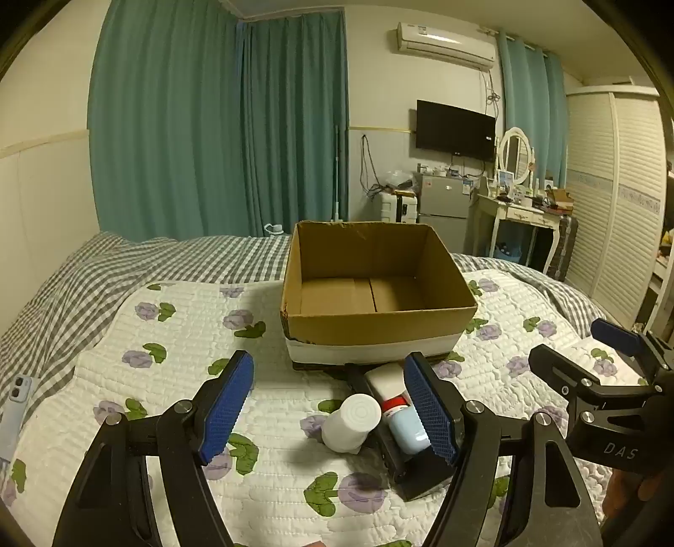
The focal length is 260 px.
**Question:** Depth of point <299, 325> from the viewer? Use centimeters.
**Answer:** The camera is 24.9 centimeters from point <299, 325>.

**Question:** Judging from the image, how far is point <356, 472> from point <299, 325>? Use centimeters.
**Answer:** 15.6 centimeters or so.

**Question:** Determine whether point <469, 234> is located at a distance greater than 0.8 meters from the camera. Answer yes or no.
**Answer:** Yes.

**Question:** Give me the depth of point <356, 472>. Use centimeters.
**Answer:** The camera is 19.7 centimeters from point <356, 472>.

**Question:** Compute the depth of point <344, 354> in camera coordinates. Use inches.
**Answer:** 11.1 inches.

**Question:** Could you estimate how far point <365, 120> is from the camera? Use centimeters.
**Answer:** Estimated at 180.8 centimeters.

